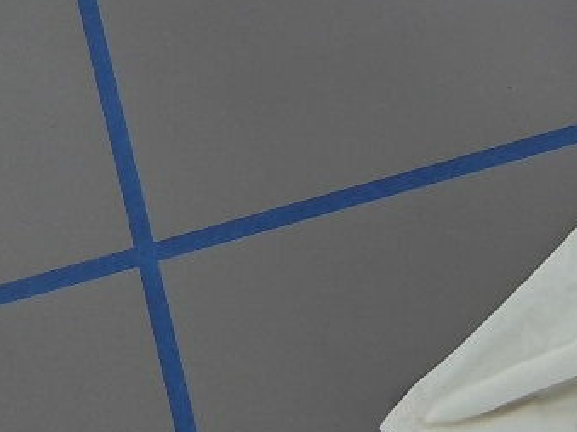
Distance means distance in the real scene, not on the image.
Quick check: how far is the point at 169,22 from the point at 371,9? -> 4.3 inches
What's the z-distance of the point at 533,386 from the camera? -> 14.6 inches
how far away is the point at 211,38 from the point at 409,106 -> 4.4 inches
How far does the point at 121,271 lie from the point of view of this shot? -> 16.1 inches
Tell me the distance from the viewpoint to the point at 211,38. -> 16.7 inches
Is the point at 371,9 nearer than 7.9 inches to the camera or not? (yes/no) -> no
